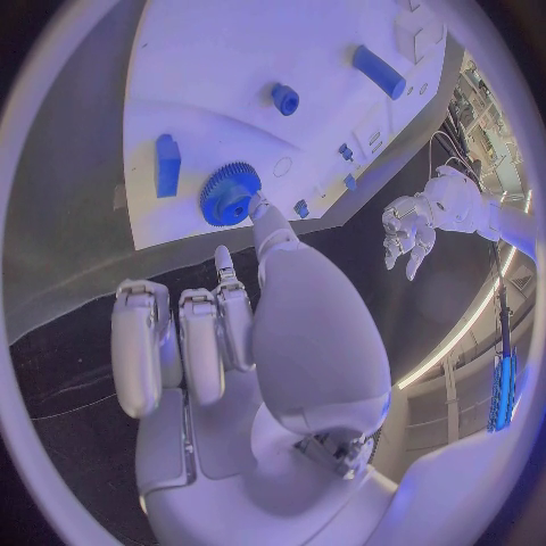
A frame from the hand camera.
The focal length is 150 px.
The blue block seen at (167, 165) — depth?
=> about 6.2 cm
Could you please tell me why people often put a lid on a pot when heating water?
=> A lid keeps the heat in, so the water boils sooner.
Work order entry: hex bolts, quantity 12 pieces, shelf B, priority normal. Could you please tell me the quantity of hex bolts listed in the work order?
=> The work order lists 12 pieces of hex bolts.
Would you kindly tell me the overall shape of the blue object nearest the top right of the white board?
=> A long cylinder.
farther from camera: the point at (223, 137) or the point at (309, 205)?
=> the point at (309, 205)
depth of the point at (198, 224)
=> about 15.7 cm
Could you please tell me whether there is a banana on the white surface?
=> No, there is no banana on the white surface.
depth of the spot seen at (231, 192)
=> about 12.2 cm
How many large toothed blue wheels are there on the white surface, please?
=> Just one.
